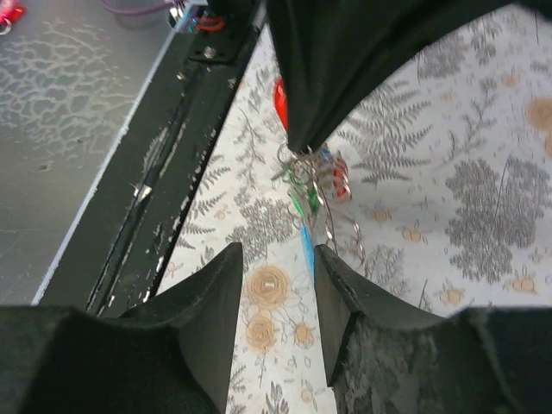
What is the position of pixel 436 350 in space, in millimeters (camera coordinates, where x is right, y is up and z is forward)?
(19, -16, 39)

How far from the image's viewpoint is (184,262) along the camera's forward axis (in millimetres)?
346

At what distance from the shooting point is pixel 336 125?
165 mm

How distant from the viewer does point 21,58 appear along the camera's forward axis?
529mm

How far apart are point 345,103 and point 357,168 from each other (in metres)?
0.21

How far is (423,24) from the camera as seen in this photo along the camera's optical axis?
11.1cm

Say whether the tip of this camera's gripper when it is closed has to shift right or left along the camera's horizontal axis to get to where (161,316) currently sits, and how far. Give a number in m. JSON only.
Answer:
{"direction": "left", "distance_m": 0.024}

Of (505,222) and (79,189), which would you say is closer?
(505,222)

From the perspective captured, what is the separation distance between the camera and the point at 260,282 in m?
0.32

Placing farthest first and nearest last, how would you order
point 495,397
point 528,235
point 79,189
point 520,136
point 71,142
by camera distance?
point 71,142, point 79,189, point 520,136, point 528,235, point 495,397

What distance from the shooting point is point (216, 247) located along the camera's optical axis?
347 millimetres

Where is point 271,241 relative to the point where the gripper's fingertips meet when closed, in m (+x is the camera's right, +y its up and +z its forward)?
(-0.007, -0.012, 0.188)

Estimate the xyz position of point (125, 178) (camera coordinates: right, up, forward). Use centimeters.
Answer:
(-18.1, 3.9, 39.6)

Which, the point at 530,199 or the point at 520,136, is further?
the point at 520,136

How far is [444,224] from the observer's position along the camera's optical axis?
31.2 centimetres

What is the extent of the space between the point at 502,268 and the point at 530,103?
181mm

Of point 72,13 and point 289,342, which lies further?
point 72,13

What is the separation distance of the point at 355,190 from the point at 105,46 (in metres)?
0.44

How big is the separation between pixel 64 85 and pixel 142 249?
30.4 cm

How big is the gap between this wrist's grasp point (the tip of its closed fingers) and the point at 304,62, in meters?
0.09

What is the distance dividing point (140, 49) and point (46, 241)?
29.3 centimetres

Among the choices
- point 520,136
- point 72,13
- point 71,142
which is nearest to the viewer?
point 520,136

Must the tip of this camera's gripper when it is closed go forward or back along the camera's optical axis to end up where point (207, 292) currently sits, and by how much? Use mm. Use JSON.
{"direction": "back", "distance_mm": 59}

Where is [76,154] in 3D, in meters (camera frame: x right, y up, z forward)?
(-0.258, 0.072, 0.427)

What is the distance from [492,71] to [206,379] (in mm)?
427

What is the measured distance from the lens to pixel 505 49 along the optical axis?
0.37 metres

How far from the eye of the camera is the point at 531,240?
293 mm
